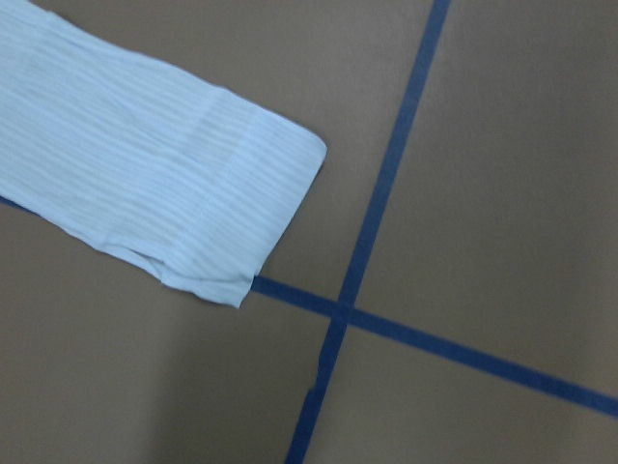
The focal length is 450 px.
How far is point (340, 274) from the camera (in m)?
0.263
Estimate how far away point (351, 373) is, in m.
0.257
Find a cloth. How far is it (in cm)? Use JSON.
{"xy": [179, 178], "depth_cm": 27.6}
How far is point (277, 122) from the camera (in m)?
0.275
